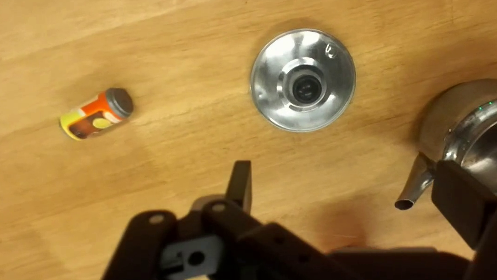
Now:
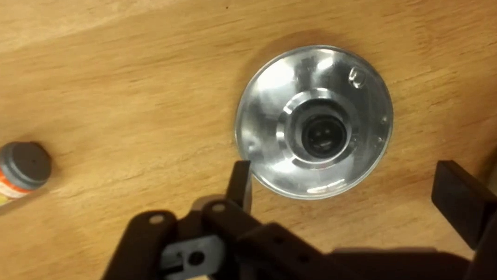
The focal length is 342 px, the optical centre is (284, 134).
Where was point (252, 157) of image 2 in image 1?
[261, 103]
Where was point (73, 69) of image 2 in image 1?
[147, 42]
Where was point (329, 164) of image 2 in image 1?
[311, 108]
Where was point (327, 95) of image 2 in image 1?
[310, 62]
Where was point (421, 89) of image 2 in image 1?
[377, 58]
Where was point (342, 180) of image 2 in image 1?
[321, 120]
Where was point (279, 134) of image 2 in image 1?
[278, 87]
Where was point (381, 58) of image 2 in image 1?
[349, 37]
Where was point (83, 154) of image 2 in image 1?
[152, 97]
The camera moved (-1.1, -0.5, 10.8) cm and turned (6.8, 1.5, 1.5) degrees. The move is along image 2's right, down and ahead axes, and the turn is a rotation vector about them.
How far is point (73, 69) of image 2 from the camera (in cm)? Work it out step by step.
In image 1: (147, 42)
Lens distortion: small
Without the rotation = (147, 42) rotated by (-6.8, -1.5, -1.5) degrees = (138, 87)
Parallax in x = 138 - 73 = 65 px
Pixels from centre = 138 - 284 = -146 px
Depth = (focal length * move right - pixels from centre * move ahead) / parallax = (342 * (-1.1) - (-146) * 10.8) / 65 = (-376.2 - (-1576.8)) / 65 = 1200.6 / 65 = 18.5 cm
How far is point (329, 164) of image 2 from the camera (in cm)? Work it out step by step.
In image 1: (311, 108)
Lens distortion: small
Without the rotation = (311, 108) rotated by (-6.8, -1.5, -1.5) degrees = (302, 148)
Parallax in x = 302 - 329 = -27 px
Pixels from centre = 302 - 284 = 18 px
Depth = (focal length * move right - pixels from centre * move ahead) / parallax = (342 * (-1.1) - 18 * 10.8) / (-27) = (-376.2 - 194.4) / (-27) = -570.6 / (-27) = 21.1 cm
